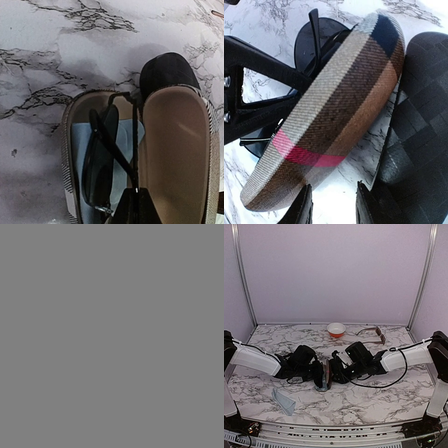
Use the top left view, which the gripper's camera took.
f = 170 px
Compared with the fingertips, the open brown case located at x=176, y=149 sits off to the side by 2 cm right.
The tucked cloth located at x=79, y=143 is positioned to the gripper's left.
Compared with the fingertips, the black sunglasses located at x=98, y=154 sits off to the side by 2 cm left.
